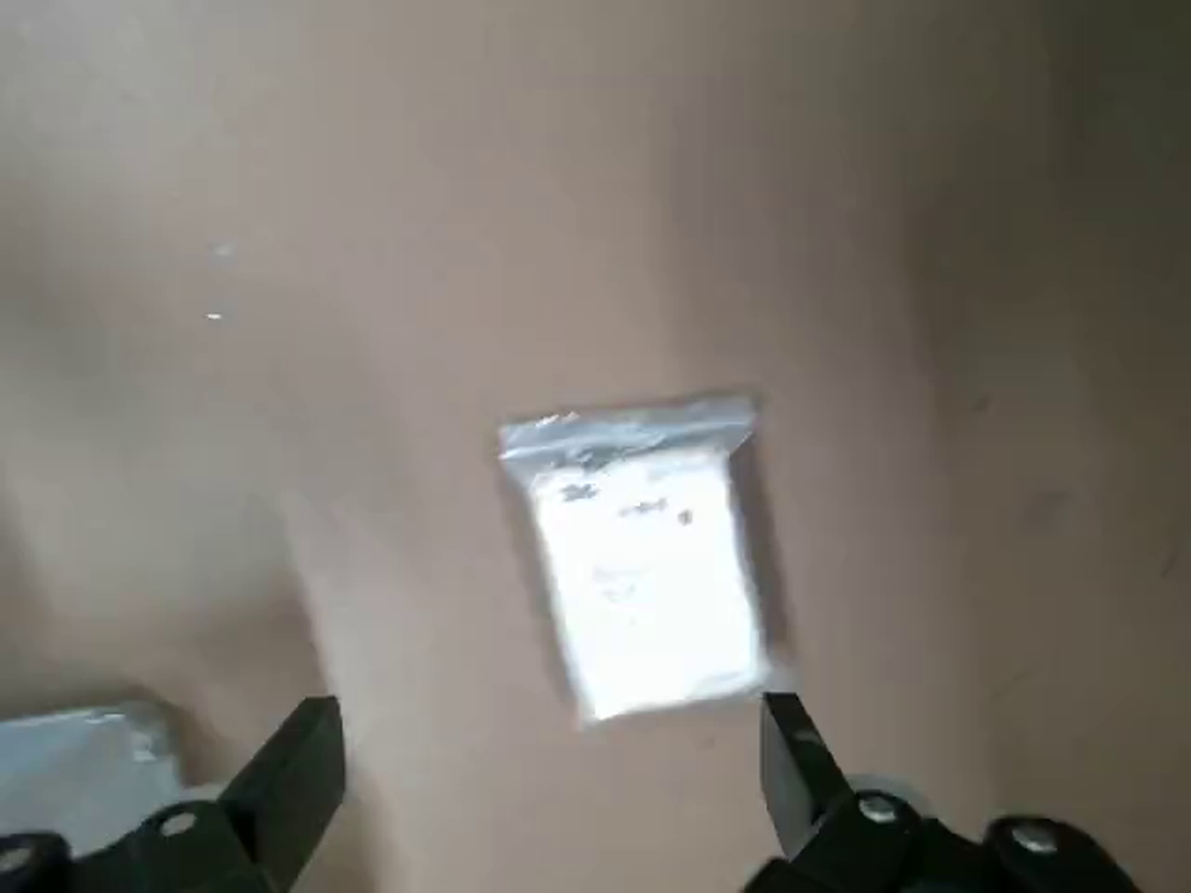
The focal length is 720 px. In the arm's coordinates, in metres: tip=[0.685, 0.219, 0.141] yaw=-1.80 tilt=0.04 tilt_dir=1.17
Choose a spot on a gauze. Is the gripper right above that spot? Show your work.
Gauze: pixel (650, 551)
Where the gripper would land: (588, 554)
Gap right in the picture ~ 0.024 m
Gap up in the picture ~ 0.002 m
Picture right, in the arm's axes = (cos(yaw), sin(yaw)) = (cos(-1.80), sin(-1.80)) = (-0.227, -0.974)
Picture up, in the arm's axes = (-sin(yaw), cos(yaw)) = (0.974, -0.227)
Move = gap right * picture right + gap up * picture up = 0.024 * (-0.227, -0.974) + 0.002 * (0.974, -0.227) = (-0.004, -0.024) m
New position = tip + move = (0.685, 0.219) + (-0.004, -0.024) = (0.681, 0.195) m
Length of the move = sqrt((-0.004)**2 + (-0.024)**2) = 0.024 m
Lined up (within 0.02 m)? 0.024 >= 0.02, so no
